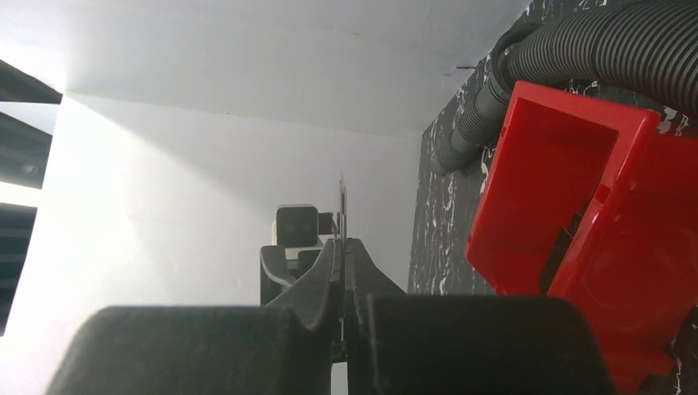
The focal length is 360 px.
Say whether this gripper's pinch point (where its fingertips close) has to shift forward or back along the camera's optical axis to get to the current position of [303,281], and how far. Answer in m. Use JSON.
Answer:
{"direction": "back", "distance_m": 0.054}

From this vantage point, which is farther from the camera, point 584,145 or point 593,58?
point 584,145

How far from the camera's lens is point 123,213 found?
2.870 ft

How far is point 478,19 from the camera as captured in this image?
17.64 inches

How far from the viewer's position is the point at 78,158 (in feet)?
2.886

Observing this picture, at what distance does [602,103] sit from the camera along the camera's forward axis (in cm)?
15.7

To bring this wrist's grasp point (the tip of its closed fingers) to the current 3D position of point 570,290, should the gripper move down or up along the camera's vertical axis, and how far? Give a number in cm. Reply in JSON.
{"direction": "down", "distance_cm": 2.3}

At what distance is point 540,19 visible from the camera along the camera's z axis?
0.373m

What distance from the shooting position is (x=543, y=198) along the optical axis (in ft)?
0.866

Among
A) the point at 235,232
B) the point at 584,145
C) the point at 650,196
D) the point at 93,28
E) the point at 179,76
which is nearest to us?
the point at 650,196

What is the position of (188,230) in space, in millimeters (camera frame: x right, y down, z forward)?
(-401, 71, 881)

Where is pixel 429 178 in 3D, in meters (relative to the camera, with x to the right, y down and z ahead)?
(0.170, -0.047, 0.762)

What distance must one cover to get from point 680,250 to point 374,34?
0.448 metres

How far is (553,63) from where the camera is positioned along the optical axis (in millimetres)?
258

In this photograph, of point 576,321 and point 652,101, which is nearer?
point 576,321

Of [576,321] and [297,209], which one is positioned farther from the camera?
[297,209]

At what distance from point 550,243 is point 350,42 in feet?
1.336

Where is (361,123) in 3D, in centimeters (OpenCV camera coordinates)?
(2.9, -18.8, 86.9)

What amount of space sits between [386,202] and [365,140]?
0.171 m

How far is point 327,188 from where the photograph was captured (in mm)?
909

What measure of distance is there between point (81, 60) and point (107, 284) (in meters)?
0.510

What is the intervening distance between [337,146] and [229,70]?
33.5 centimetres

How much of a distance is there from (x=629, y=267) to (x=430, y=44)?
0.435 m

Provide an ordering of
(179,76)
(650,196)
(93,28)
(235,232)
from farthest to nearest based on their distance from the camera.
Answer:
(235,232), (179,76), (93,28), (650,196)

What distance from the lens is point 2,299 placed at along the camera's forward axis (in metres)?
2.047

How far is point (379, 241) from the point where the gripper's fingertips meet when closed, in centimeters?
75.8

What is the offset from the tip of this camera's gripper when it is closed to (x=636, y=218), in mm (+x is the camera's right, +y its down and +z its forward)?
(124, -12, 1)
